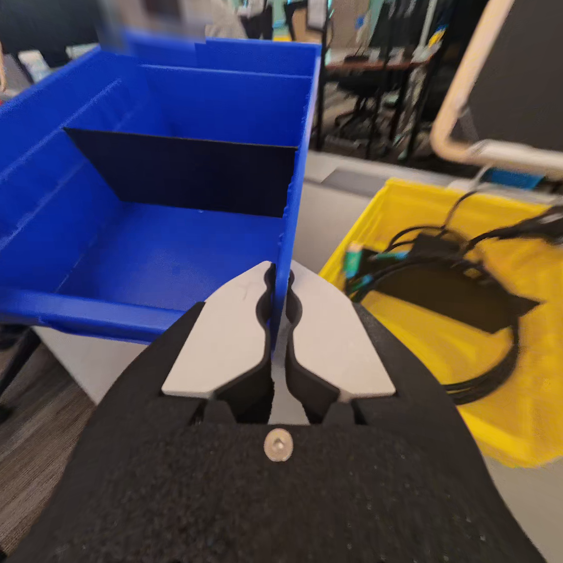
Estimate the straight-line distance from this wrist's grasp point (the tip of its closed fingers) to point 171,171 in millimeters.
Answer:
151

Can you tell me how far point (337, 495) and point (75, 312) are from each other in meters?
0.151

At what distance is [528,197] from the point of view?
48.1cm

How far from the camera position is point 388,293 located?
0.342 m

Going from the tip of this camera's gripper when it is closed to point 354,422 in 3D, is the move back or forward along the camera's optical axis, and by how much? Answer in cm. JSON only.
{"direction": "back", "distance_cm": 8.4}

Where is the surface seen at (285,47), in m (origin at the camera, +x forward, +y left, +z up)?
(0.239, -0.004, 0.237)

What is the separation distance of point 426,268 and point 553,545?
24.3 cm

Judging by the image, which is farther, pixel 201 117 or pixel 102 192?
pixel 201 117

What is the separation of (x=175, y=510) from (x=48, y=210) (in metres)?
0.244

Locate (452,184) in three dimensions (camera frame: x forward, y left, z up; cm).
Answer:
(54.1, -39.1, 22.1)

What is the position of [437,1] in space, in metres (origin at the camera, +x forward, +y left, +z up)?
(3.683, -2.430, 4.373)

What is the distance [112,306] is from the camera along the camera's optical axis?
13.1 cm

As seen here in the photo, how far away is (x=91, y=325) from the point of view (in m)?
0.130

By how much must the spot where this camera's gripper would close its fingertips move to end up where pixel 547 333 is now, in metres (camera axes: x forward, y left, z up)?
(0.075, -0.246, -0.058)

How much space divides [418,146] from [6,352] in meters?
3.410

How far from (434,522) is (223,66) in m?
0.361

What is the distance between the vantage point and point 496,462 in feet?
0.713

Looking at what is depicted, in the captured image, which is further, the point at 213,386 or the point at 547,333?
the point at 547,333

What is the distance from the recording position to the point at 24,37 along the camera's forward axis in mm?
2149

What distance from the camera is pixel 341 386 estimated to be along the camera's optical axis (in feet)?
0.212

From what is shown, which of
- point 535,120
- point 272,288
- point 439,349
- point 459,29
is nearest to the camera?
point 272,288

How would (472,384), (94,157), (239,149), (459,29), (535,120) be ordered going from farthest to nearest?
(459,29)
(535,120)
(472,384)
(94,157)
(239,149)

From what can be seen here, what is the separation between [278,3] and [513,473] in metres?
7.277

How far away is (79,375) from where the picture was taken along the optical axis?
0.986ft

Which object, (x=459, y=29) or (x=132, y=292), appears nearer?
(x=132, y=292)

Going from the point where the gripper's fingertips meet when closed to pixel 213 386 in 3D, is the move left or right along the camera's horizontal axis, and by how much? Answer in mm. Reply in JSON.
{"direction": "left", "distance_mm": 18}

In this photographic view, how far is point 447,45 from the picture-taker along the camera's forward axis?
1.215 metres
